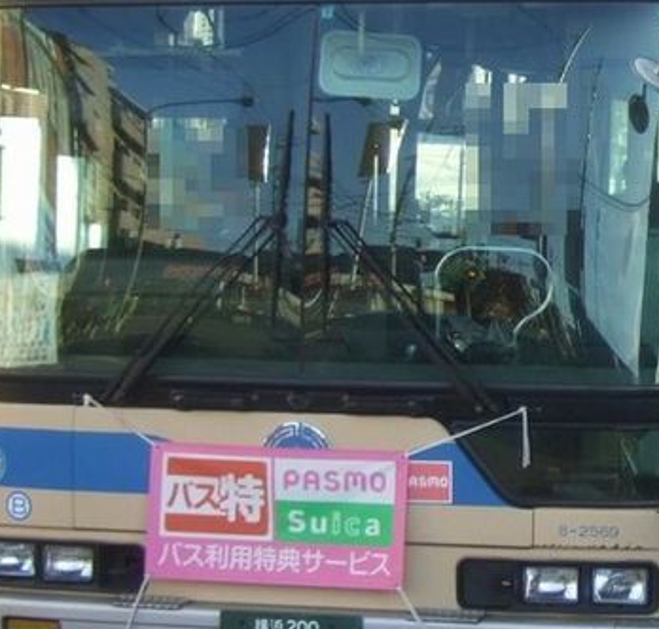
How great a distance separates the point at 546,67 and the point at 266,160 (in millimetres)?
949

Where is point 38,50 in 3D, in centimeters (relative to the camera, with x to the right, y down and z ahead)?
(-97, -88, 602)

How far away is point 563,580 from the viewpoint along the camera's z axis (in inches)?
218

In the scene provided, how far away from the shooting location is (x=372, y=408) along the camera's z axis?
5638mm

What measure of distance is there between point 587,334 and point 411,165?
77 centimetres

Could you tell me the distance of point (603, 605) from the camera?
18.2 ft

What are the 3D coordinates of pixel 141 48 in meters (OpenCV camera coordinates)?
(-0.62, -0.88, 5.93)

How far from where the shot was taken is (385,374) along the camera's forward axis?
18.6 feet

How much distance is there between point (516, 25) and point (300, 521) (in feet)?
5.65

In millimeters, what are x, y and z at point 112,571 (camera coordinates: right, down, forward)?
(-707, 837, 5920)

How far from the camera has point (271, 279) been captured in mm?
5756

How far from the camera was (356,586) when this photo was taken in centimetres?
566

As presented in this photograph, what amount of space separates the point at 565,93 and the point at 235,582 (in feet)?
6.15

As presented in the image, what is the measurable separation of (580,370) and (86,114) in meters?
1.85

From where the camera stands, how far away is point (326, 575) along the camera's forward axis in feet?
18.7

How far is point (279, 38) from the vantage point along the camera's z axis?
5812 millimetres

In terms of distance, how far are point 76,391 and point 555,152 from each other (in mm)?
1738

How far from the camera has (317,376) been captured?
5.71 meters
